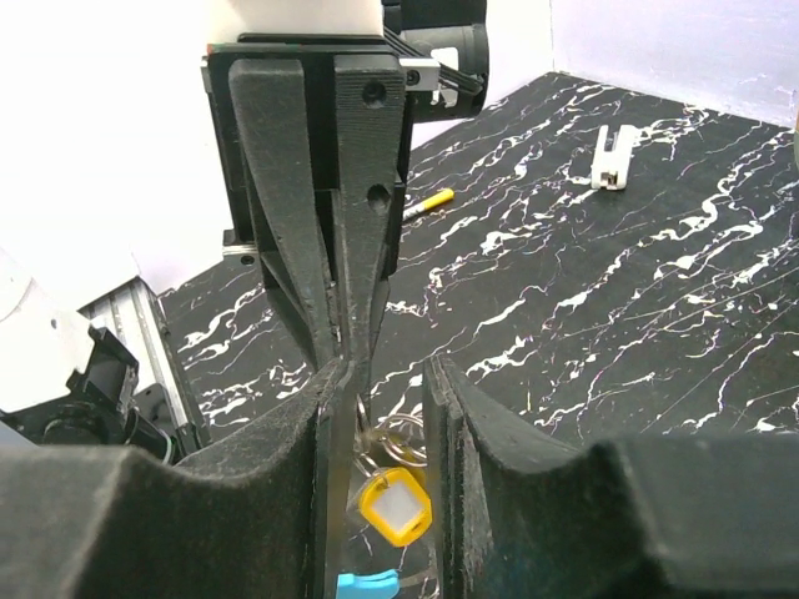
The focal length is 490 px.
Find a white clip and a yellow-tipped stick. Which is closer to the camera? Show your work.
White clip: pixel (612, 156), depth ≈ 54.8 cm
Yellow-tipped stick: pixel (425, 205), depth ≈ 61.1 cm
Depths: 54.8 < 61.1
Closer to the camera: white clip
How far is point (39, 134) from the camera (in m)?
0.534
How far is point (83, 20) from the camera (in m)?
0.503
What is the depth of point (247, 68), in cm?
14.1
